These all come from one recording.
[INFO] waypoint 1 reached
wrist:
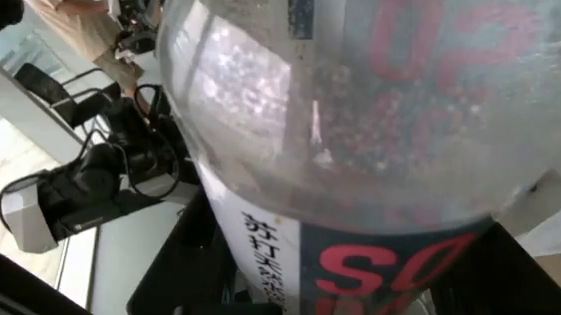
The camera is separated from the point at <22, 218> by 49.7 centimeters.
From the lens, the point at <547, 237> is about 41.8 centimeters away.
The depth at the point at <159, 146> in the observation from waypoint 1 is 48.7 centimeters.
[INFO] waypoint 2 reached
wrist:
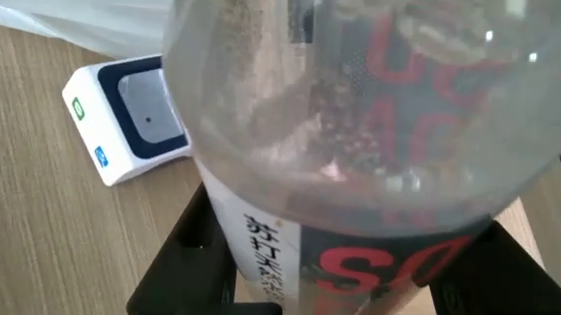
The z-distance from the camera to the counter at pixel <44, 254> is 26.7 centimeters.
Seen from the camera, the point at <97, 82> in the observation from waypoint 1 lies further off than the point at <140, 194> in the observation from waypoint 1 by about 140.7 centimeters.
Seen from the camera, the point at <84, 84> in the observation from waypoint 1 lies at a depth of 194.2 centimeters.
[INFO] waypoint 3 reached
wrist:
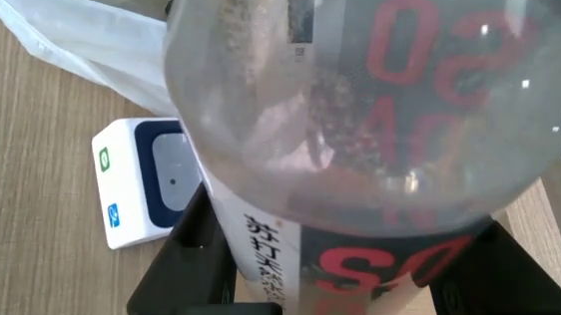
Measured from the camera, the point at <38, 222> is 24.3 centimeters away.
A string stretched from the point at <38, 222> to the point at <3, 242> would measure 2.2 centimeters.
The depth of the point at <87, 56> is 23.7 centimeters.
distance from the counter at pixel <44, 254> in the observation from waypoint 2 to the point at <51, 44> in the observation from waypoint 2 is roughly 19.0 centimeters
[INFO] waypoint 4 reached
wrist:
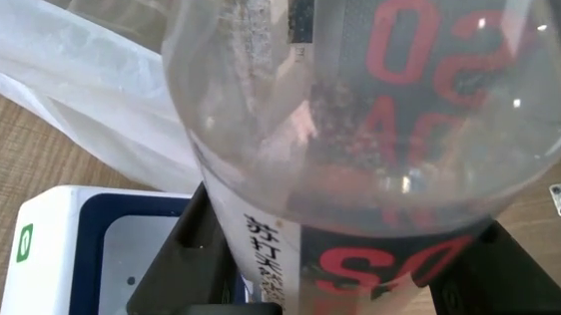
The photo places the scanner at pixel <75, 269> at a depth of 15.0 centimeters.
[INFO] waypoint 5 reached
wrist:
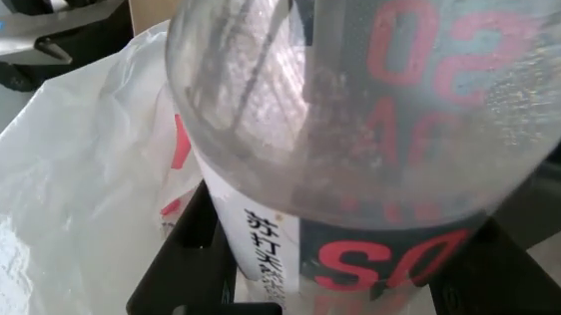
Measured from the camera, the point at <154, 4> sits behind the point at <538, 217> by 26.0 centimeters.
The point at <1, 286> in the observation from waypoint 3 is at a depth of 22.1 centimeters.
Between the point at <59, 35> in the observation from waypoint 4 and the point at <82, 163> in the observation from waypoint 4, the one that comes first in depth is the point at <59, 35> in the observation from waypoint 4.
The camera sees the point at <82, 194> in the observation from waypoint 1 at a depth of 50.2 centimeters.
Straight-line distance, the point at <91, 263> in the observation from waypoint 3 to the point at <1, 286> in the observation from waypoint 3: 5.2 centimeters.
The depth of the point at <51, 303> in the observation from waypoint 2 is 26.2 centimeters.
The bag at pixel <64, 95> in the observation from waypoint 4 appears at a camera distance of 15.7 centimeters.
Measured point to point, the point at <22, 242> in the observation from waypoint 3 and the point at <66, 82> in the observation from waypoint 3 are 13.4 centimeters apart.
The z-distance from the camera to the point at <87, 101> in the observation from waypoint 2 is 27.5 centimeters.
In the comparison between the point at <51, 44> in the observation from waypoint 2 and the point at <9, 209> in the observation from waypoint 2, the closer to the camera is the point at <9, 209> in the observation from waypoint 2.
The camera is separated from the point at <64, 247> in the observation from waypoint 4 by 15.0 centimeters.
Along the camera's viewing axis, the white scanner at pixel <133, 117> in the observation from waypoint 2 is 27.9 centimeters out.
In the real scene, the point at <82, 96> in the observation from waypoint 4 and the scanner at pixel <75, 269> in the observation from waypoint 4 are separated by 8.0 centimeters, point to point.
